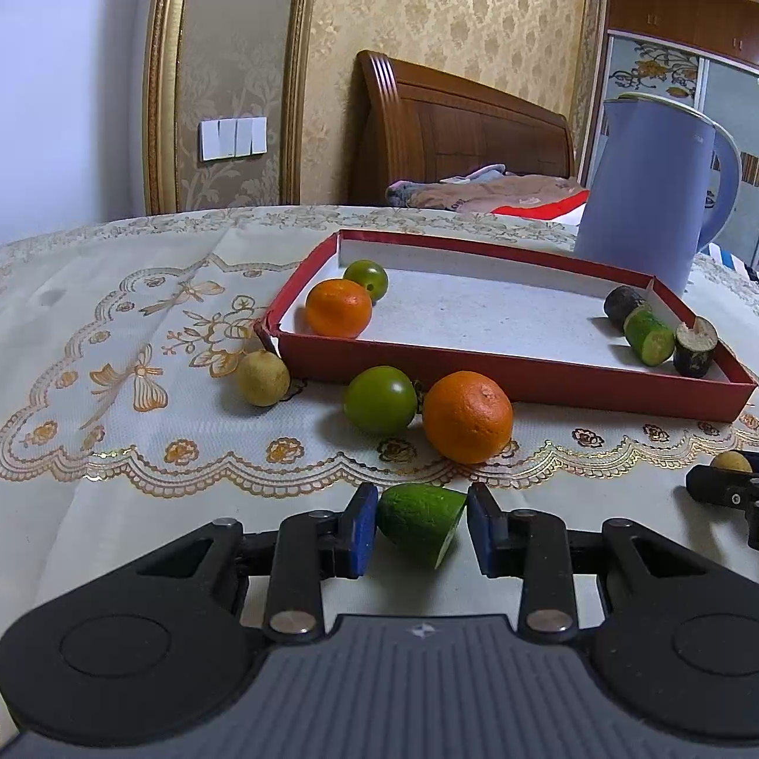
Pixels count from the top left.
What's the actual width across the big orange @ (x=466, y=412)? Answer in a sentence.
A grasp on the big orange @ (x=466, y=412) requires a jaw opening of about 4.1 cm.
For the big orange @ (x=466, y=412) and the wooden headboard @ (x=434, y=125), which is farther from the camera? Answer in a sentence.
Between the wooden headboard @ (x=434, y=125) and the big orange @ (x=466, y=412), the one that lies farther from the camera is the wooden headboard.
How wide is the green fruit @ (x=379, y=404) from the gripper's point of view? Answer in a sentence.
The real width of the green fruit @ (x=379, y=404) is roughly 3.4 cm.
